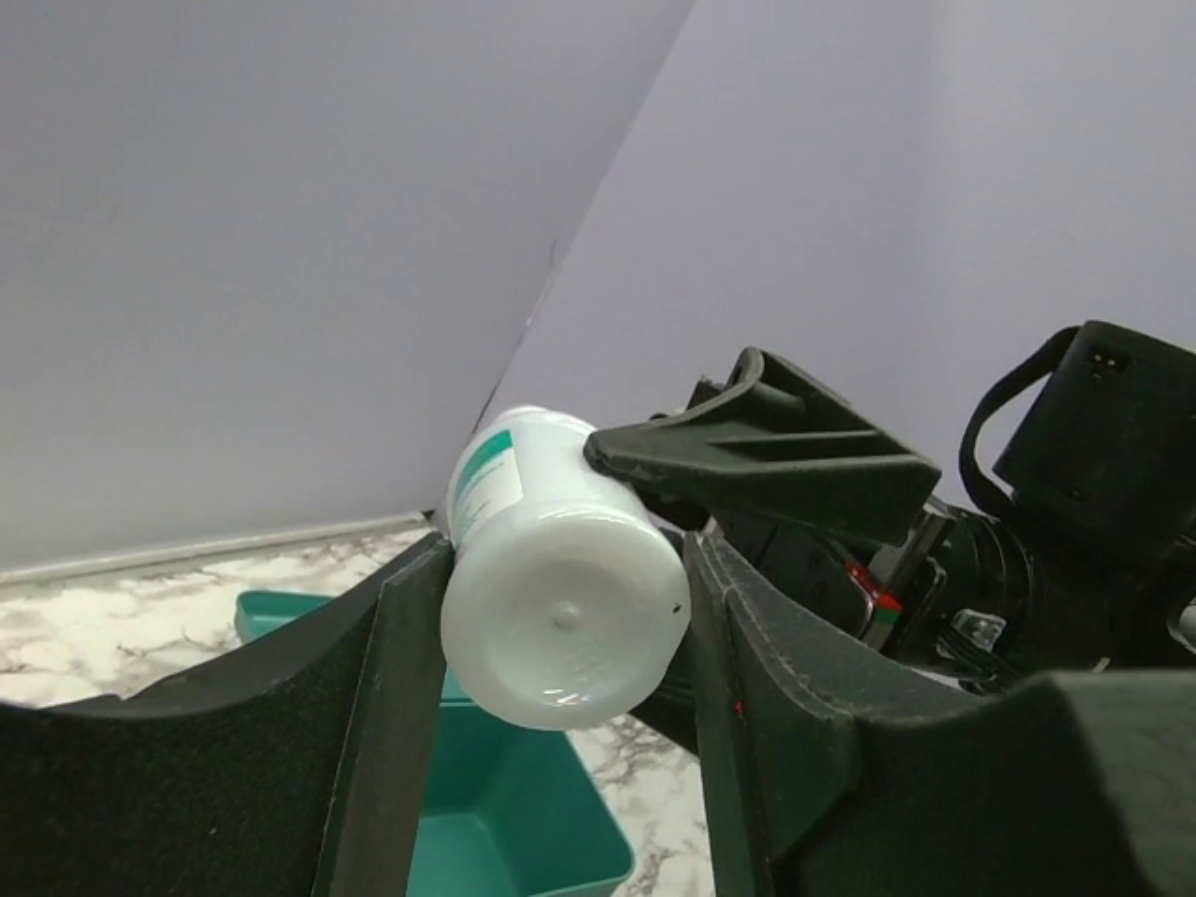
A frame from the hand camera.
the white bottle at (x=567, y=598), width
Roughly 3.9 cm
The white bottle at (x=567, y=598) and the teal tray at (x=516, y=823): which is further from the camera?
The teal tray
